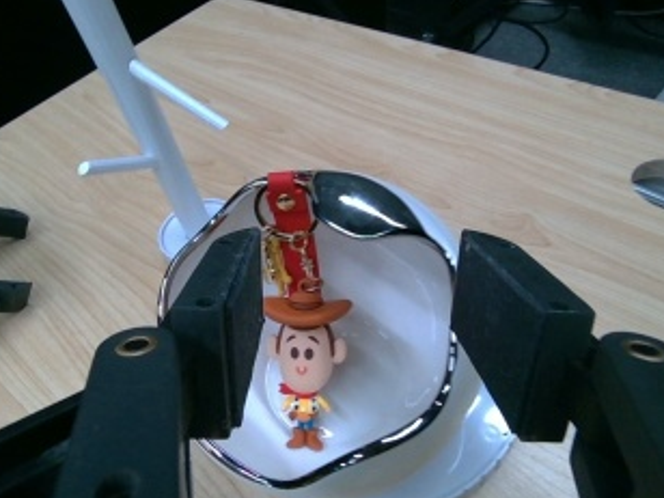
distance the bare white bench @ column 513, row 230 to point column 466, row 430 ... Not in frame.
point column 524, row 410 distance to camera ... 3.1 in.
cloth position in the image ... Not found.
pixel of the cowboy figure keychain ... column 300, row 374
